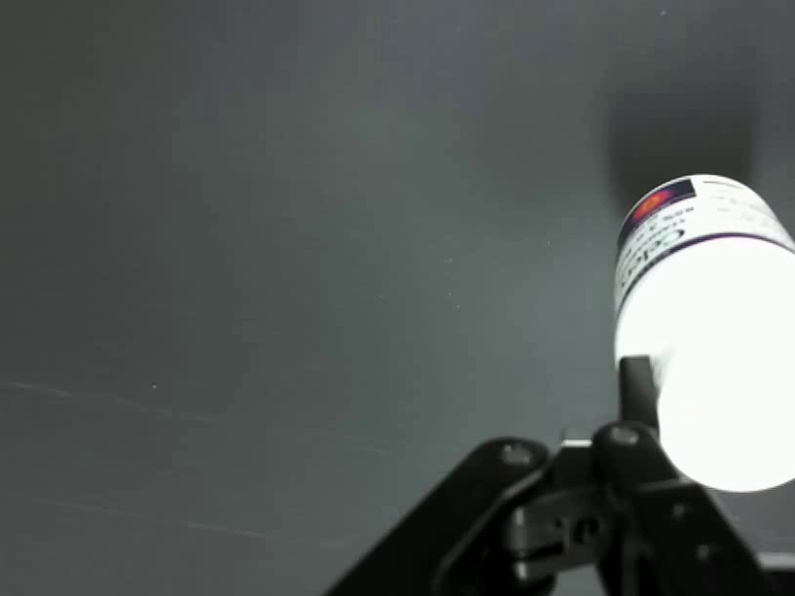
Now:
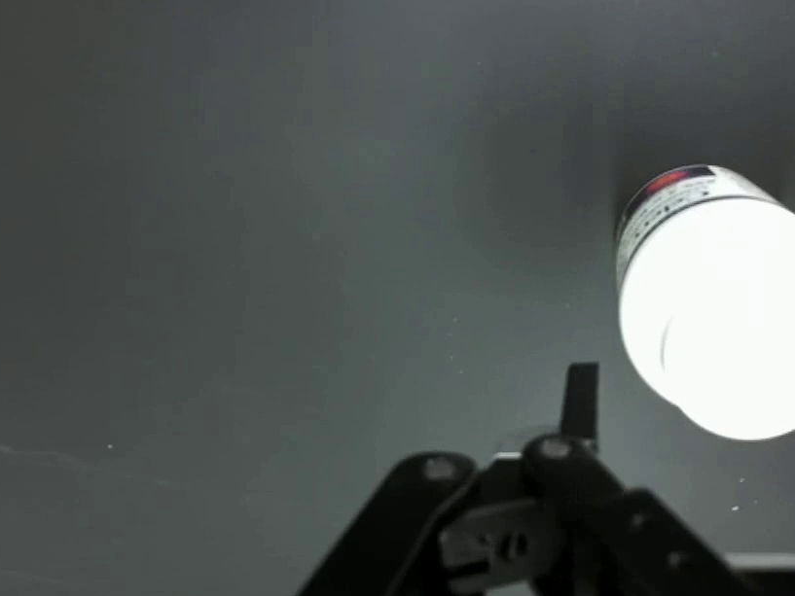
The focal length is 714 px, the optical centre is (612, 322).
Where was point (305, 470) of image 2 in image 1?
[326, 401]
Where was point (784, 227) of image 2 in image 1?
moved
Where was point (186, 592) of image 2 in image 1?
[227, 517]
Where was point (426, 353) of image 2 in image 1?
[428, 291]
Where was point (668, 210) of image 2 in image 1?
moved
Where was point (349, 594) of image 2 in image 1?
on the gripper
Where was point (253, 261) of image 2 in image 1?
[272, 214]
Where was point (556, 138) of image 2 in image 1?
[531, 94]
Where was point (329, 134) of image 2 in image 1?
[333, 99]
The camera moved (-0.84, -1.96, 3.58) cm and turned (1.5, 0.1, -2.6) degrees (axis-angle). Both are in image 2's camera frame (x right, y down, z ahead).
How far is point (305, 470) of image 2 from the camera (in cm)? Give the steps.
Match in image 1: (326, 401)
Lens distortion: small
Without the rotation = (326, 401) rotated by (-1.5, -0.1, 2.6) degrees = (320, 407)
Parallax in y = 407 - 470 = -63 px
Pixels from centre = 407 - 322 = 85 px
Depth = (focal length * move down - pixels from centre * move ahead) / parallax = (714 * (-1.96) - 85 * 3.58) / (-63) = (-1399.44 - 304.3) / (-63) = -1703.74 / (-63) = 27.0 cm
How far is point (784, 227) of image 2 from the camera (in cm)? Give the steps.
Match in image 1: it moved, so can't triangulate
Estimated depth: about 16.5 cm
